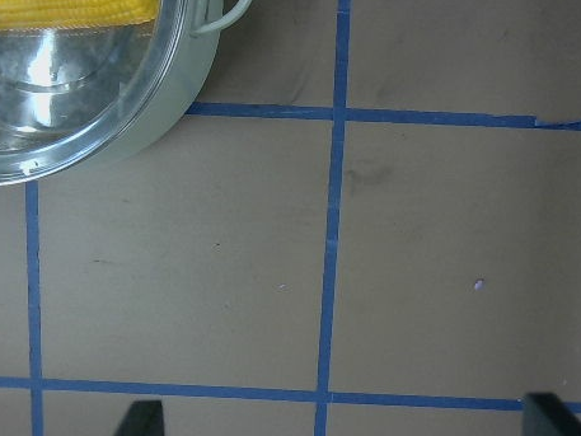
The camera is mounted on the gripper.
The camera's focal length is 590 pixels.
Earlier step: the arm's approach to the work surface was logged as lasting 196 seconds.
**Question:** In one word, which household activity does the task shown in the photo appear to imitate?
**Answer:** Cooking

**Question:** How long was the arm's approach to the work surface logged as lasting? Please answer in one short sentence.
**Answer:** The approach was logged as lasting 196 seconds.

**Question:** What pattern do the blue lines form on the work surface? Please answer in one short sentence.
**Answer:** The blue lines form a rectangular grid.

**Question:** Where along the depth axis is the spot at pixel (40, 78), counting from the camera? No need to be exact.
**Answer:** 391mm

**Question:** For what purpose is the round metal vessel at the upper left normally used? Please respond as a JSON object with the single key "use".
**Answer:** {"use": "heating or boiling food"}

